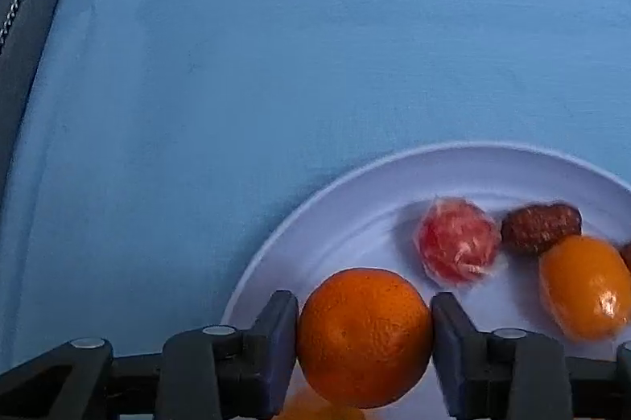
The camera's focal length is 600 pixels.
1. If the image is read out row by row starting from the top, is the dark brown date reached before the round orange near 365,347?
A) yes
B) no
A
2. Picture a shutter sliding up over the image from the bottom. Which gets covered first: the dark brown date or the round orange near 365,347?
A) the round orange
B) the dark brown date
A
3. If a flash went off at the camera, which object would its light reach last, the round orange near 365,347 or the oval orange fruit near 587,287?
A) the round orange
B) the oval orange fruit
B
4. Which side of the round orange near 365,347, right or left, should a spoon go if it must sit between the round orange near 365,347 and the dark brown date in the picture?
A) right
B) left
A
